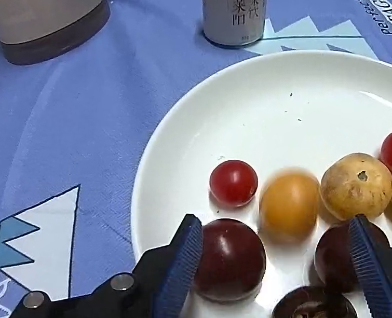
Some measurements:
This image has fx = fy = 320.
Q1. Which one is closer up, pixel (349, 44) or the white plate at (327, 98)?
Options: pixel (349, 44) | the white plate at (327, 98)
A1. the white plate at (327, 98)

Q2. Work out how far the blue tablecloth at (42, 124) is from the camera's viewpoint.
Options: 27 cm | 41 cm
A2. 27 cm

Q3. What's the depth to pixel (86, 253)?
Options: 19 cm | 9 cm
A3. 19 cm

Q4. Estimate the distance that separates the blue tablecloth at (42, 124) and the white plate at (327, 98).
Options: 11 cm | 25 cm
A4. 25 cm

